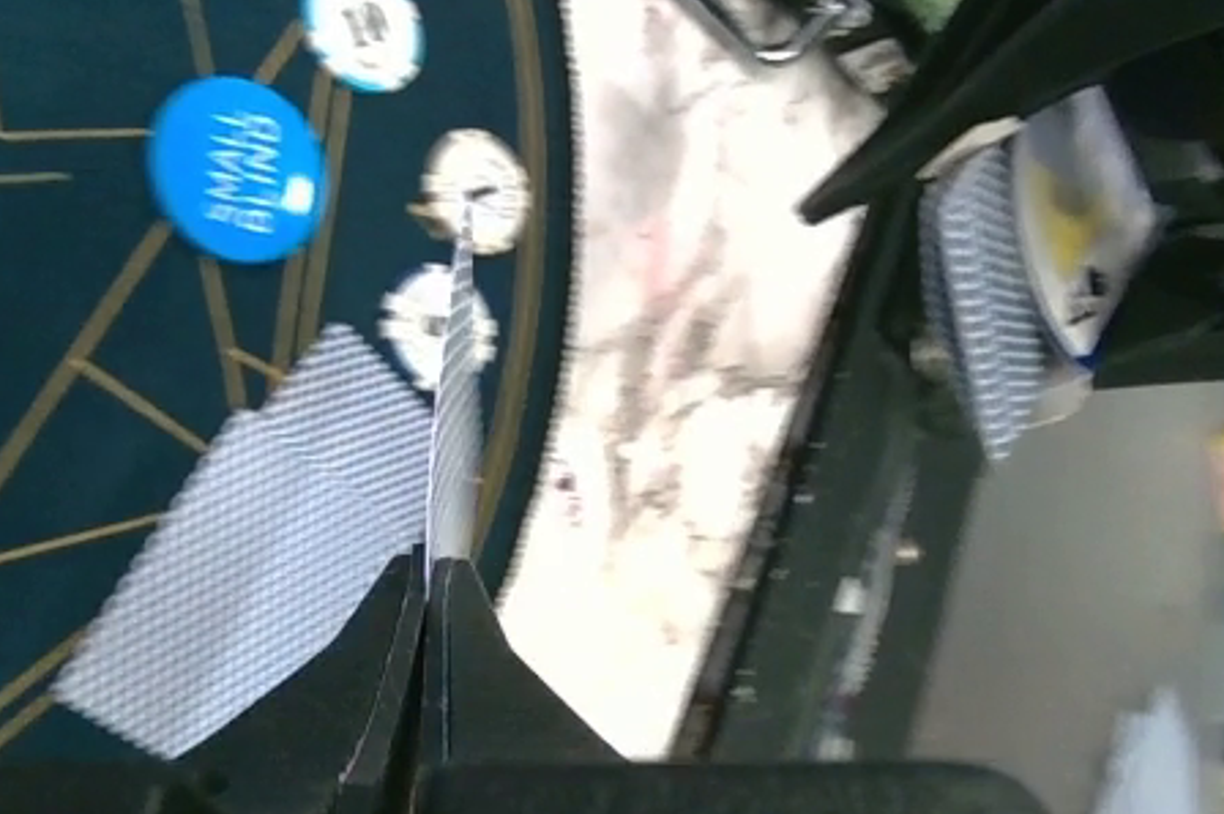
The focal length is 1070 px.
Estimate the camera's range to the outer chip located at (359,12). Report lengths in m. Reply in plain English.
The camera sees the outer chip located at (359,12) at a depth of 0.320 m.
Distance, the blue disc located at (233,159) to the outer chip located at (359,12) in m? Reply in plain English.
The 3D distance between the blue disc located at (233,159) and the outer chip located at (359,12) comes to 0.068 m.
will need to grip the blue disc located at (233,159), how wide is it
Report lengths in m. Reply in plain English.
To fit around the blue disc located at (233,159), the fingers should spread 0.051 m.
